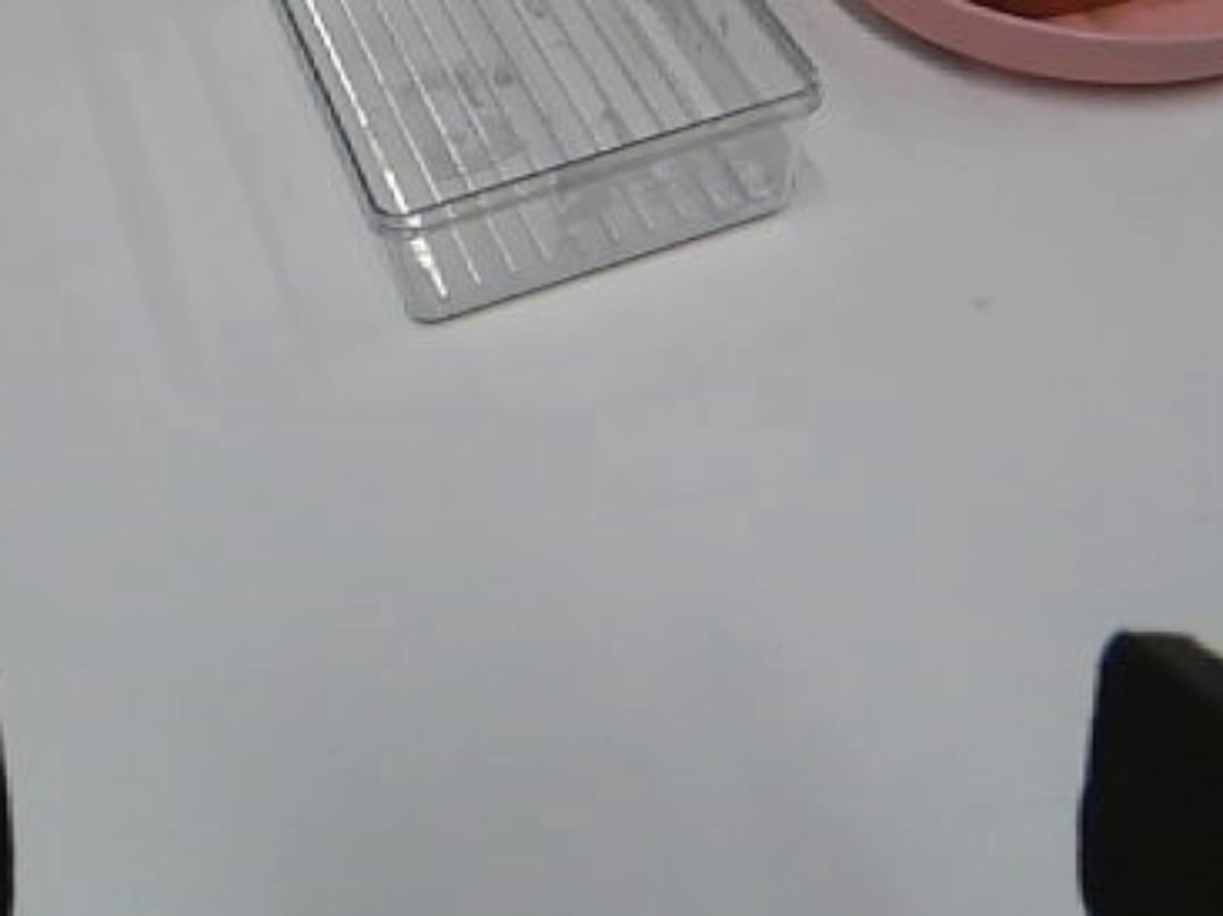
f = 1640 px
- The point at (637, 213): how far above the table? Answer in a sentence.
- It's 0.8 inches up.
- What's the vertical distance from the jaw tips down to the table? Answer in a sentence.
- The tips are 9.7 inches up.
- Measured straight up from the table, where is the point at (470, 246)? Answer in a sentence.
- It's 1.0 inches up.
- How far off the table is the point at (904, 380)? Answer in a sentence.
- It's 0.0 inches up.
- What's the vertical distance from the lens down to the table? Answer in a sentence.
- It's 14.1 inches up.
